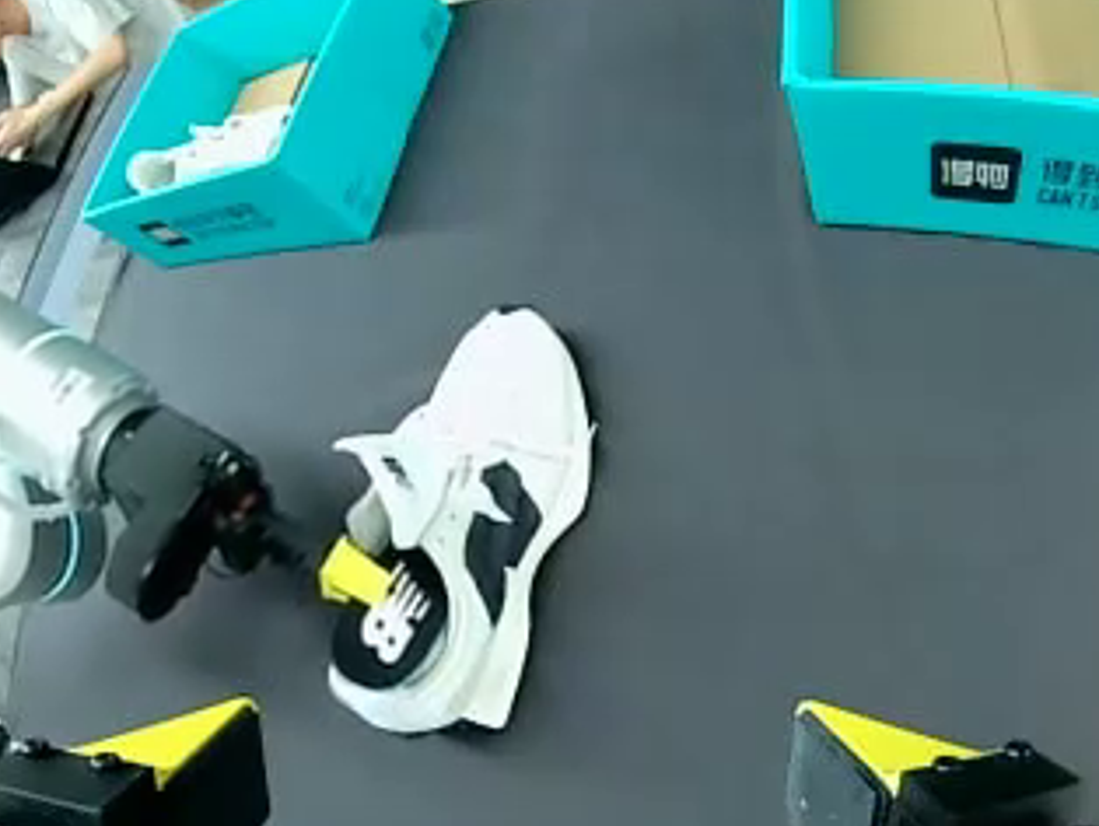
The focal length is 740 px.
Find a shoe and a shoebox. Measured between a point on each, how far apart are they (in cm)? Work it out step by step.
Shoe: at (481, 481), depth ≈ 43.8 cm
Shoebox: at (355, 15), depth ≈ 58.5 cm
Difference across the image ≈ 44.2 cm
Depth difference = 58.5 - 43.8 = 14.7 cm
Distance = √(difference across the image² + depth difference²) = √(44.2² + 14.7²) = 46.6 cm
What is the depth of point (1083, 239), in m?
0.365
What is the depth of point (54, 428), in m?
0.380
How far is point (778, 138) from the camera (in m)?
0.497
